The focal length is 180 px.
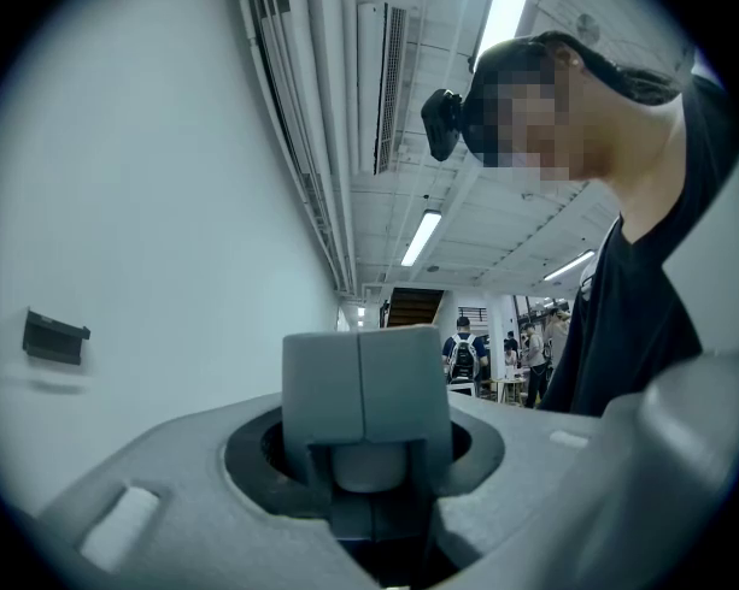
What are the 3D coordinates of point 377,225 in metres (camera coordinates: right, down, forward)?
(0.121, -0.982, 2.475)

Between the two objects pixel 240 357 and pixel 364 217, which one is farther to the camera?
pixel 364 217

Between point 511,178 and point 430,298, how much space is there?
2.901 m

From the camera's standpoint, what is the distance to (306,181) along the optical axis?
1636 millimetres

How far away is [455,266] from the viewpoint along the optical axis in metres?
3.426

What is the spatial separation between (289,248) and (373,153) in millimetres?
1122

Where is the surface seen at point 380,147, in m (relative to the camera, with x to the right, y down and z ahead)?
(0.089, -1.155, 1.191)

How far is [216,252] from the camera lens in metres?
0.724

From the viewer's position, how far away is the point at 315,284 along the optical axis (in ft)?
8.353

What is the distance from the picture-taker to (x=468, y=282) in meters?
3.867

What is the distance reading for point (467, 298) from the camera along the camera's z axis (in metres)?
4.046

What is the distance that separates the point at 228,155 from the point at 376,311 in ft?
12.793

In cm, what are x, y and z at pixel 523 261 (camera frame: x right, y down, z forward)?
(307.6, -66.0, 297.9)

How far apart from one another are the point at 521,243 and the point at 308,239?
3.380 meters

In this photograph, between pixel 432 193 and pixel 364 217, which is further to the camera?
pixel 364 217

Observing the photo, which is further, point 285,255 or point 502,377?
point 502,377

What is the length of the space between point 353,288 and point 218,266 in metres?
3.097

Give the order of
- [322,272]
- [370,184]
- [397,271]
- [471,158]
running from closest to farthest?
[471,158] < [370,184] < [322,272] < [397,271]

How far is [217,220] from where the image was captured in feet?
2.294

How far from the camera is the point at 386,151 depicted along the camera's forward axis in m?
1.266

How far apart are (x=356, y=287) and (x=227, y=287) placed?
2.923 metres

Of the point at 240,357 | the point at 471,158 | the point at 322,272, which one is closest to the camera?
the point at 240,357

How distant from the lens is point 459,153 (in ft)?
4.502
